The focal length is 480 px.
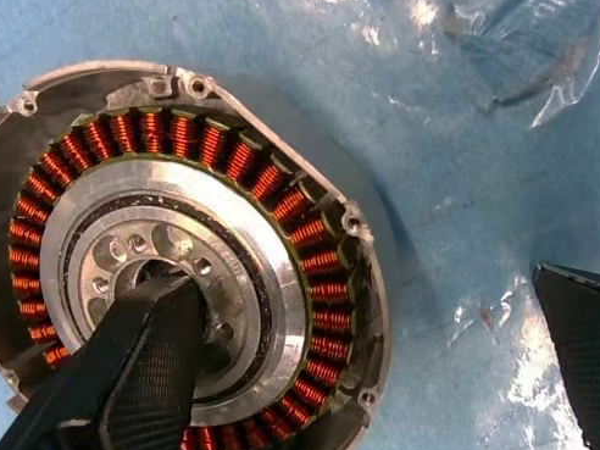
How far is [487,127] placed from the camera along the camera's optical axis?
0.318ft

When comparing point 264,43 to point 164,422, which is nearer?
point 164,422

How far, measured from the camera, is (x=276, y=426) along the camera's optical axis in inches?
4.03

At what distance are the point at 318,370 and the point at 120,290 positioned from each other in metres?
0.045

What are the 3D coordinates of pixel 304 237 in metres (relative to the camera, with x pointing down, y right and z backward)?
(0.002, 0.001, -0.090)

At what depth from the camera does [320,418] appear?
104 millimetres

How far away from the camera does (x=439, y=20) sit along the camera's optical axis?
3.72 inches

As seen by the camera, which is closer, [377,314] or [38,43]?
[377,314]

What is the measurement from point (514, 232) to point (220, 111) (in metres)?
0.066

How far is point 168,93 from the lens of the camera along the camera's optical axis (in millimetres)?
93

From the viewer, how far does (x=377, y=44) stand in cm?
9.9

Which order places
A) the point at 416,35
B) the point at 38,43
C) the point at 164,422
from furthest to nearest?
the point at 38,43 → the point at 416,35 → the point at 164,422

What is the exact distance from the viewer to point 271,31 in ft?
0.342

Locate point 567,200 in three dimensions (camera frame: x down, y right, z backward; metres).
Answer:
(-0.005, 0.055, -0.096)

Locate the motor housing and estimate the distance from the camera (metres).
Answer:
[218, 272], 0.095 metres

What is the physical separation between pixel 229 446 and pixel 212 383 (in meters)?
0.016

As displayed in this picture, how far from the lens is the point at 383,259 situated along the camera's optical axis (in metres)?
0.094
